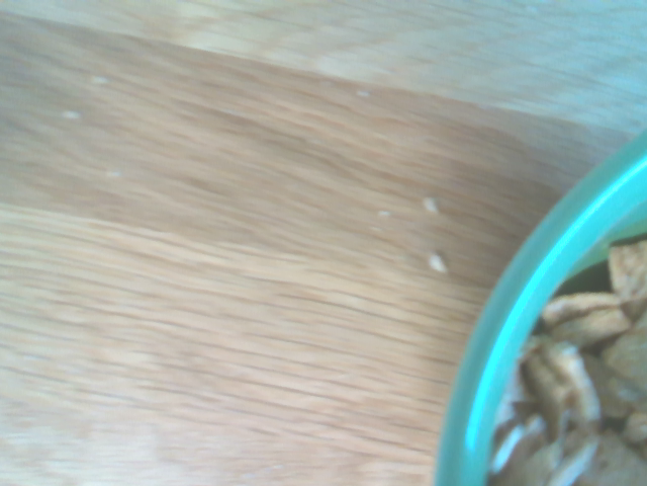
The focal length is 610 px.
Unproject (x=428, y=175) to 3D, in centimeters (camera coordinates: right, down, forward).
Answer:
(2.8, -1.7, 16.6)

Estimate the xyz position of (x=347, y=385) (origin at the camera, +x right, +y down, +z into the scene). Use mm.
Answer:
(6, 39, 162)

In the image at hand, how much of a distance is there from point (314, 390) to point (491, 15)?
11.2 centimetres

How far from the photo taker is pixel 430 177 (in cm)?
16.6

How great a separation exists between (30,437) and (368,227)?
0.10 metres

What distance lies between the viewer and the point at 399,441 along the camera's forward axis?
162 millimetres

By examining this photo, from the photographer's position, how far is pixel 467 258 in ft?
0.54

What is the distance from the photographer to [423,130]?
6.57 inches

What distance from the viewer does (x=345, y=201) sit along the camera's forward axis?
164 mm

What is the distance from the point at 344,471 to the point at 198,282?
62mm

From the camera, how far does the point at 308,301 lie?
0.533 ft

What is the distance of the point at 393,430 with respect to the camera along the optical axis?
6.38 inches

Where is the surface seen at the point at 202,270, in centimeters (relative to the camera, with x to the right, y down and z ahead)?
(-3.2, 0.9, 16.2)

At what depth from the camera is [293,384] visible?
161 mm

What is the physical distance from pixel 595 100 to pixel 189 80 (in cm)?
11.1

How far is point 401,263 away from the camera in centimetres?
16.4

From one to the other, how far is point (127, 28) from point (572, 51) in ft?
0.40

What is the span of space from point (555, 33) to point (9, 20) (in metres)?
0.15
